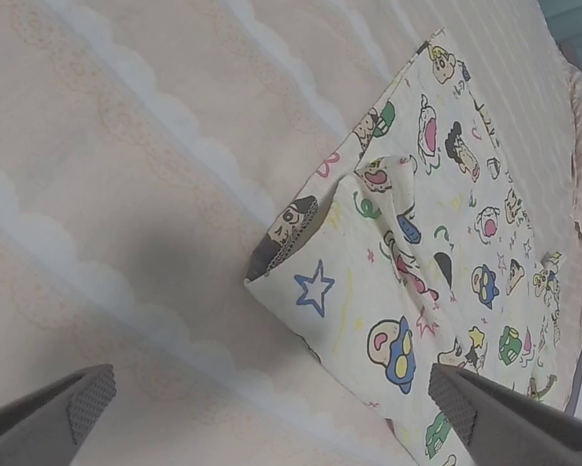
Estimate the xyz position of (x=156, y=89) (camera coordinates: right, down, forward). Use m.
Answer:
(-0.060, -0.064, 0.136)

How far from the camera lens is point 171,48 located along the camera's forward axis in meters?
0.140

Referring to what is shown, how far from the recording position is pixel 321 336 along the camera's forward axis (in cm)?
16.8

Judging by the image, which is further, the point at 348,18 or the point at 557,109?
the point at 557,109

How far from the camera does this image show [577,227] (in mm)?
711

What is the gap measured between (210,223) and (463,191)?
0.811 ft

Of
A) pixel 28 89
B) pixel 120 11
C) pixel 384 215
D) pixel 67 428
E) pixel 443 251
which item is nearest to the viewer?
pixel 67 428

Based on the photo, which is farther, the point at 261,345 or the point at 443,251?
the point at 443,251

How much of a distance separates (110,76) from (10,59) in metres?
0.043

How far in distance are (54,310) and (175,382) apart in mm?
60

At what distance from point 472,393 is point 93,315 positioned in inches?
5.13

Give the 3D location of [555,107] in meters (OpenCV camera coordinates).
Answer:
(0.672, -0.302, 0.684)

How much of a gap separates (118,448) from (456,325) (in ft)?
0.748

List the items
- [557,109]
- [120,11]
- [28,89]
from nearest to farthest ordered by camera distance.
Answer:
[28,89], [120,11], [557,109]

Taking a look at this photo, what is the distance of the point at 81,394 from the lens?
2.92 inches

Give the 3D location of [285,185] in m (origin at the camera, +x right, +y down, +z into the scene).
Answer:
(-0.003, -0.026, 0.179)

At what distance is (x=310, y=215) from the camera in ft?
0.610

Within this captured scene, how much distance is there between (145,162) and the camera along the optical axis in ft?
0.436

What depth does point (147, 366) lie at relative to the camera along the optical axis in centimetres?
13.0

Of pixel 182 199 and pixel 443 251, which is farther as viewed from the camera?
pixel 443 251

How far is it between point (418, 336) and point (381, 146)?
0.133 m

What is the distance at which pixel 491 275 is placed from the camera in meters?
0.333

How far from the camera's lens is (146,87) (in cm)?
13.3
